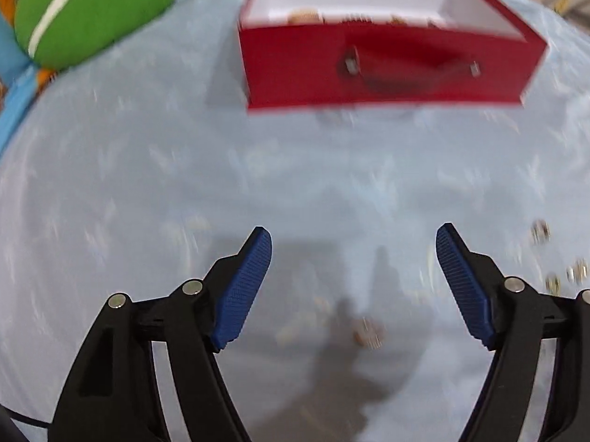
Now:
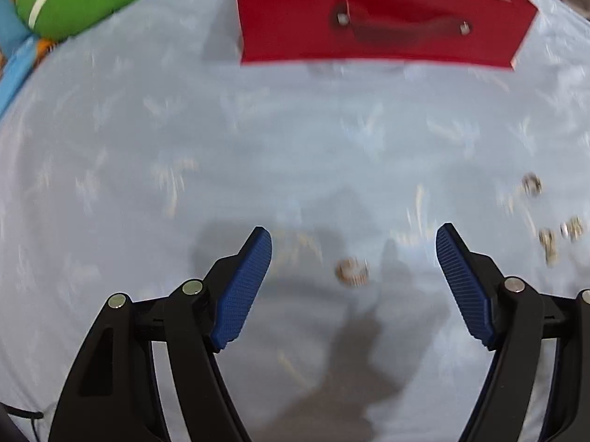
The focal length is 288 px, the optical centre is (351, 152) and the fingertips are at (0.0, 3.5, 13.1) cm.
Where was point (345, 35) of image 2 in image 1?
[354, 81]
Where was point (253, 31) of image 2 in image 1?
[258, 78]
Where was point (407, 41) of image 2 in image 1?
[417, 86]
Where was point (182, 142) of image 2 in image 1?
[191, 196]
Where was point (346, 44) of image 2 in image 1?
[355, 90]
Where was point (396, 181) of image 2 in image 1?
[408, 240]
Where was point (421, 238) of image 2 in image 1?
[433, 296]
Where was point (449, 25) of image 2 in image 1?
[460, 68]
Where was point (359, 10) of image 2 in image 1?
[368, 58]
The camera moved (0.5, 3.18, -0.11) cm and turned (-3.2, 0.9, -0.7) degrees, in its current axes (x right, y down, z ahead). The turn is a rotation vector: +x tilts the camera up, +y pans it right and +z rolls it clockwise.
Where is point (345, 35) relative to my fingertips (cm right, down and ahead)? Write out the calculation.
In image 1: (354, 81)
Lens distortion: too large to triangulate
Estimated depth: about 25.9 cm
Right of the camera: about -0.6 cm
Down from the camera: about -11.2 cm
From the fingertips = (right, down, depth) - fingertips = (-0.6, -11.2, 25.9) - (0.0, 3.5, 13.1) = (-0.6, -14.7, 12.8) cm
Between the fingers? no
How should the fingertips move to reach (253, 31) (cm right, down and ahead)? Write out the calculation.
In image 1: (258, 78)
Lens distortion: too large to triangulate
Estimated depth: about 24.0 cm
Right of the camera: about -9.2 cm
Down from the camera: about -11.2 cm
From the fingertips = (right, down, depth) - fingertips = (-9.2, -11.2, 24.0) - (0.0, 3.5, 13.1) = (-9.2, -14.7, 10.9) cm
Between the fingers? no
